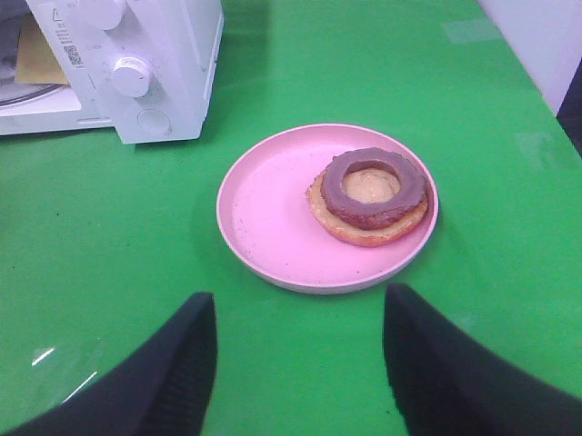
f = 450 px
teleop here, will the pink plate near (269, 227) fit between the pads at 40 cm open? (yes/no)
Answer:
Yes
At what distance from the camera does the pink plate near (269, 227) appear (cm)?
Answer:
Roughly 45.4 cm.
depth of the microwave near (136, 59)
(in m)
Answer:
Close to 0.440 m.
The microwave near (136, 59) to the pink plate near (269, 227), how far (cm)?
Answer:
Around 20.6 cm, point to point.
